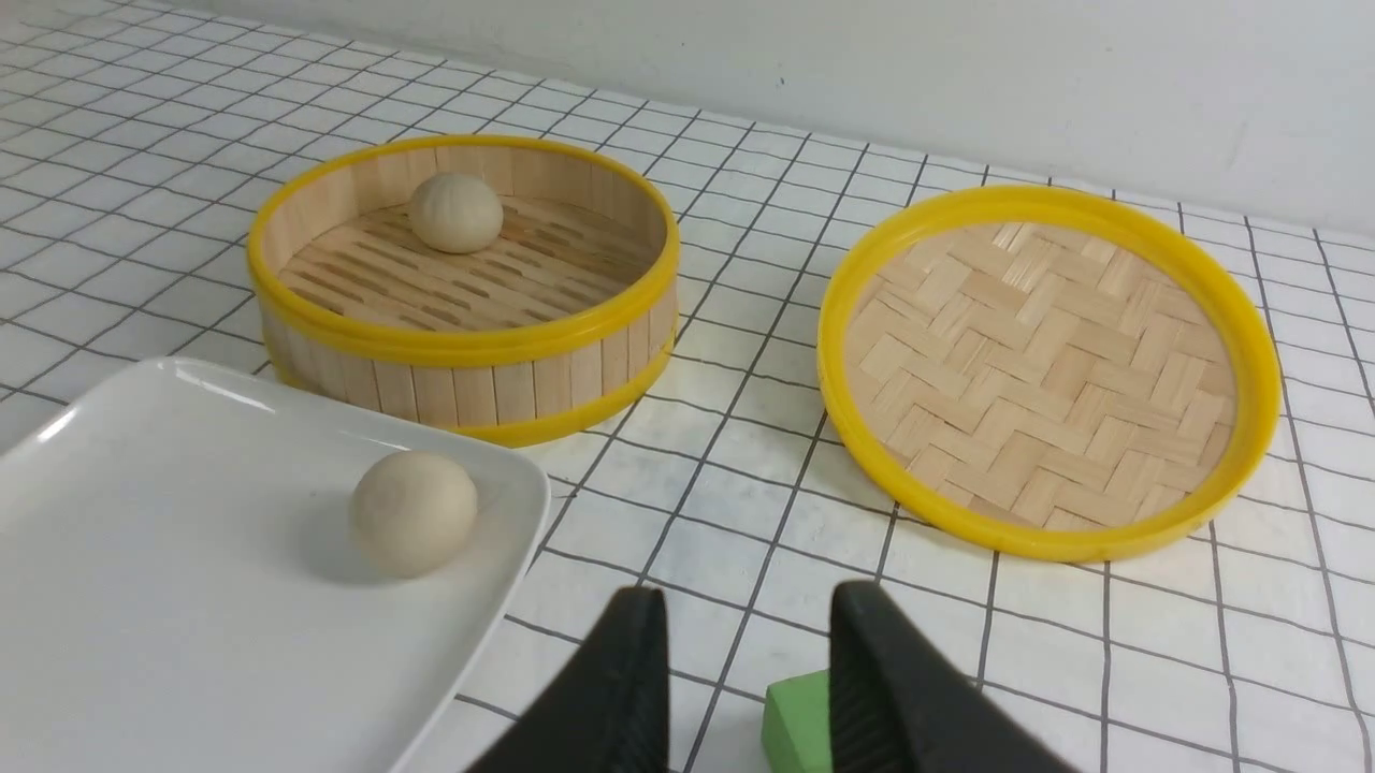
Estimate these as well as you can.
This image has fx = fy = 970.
Which side of the image would the green cube seen at (795, 733) move toward on its way to the round bamboo basket seen at (503, 341), the left or the right? Answer: left
Which side is the green cube seen at (795, 733) on compared to the large glossy white plate seen at (217, 651) in the image, right or left? Answer: right
is a 83 millimetres opening between the fingers wide enough for the round bamboo basket seen at (503, 341)? Reply YES or NO. Answer: NO
In the image, should the green cube seen at (795, 733) move up or down to reach the round bamboo basket seen at (503, 341)? Answer: up
In the image, should the round bamboo basket seen at (503, 341) move up or down to reach the large glossy white plate seen at (217, 651)? Answer: down
